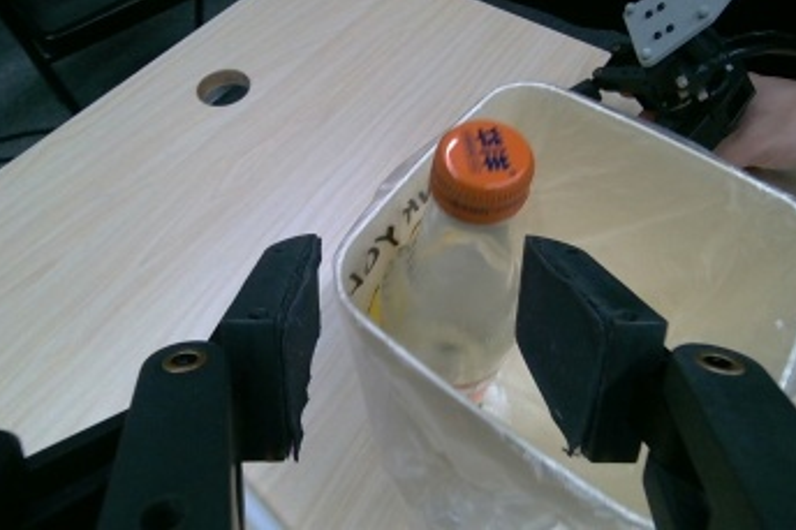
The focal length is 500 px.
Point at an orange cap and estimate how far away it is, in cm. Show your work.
Pixel: (482, 165)
Edges: (470, 220), (494, 121)
Apparent span = √((494 − 470)² + (220 − 121)²) = 102 px
Real span ≈ 2.9 cm
Distance = focal length × real span / apparent span = 500 × 2.9 / 102 = 14.2 cm
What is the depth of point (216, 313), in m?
0.34
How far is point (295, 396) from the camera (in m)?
0.08
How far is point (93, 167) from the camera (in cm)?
41.5
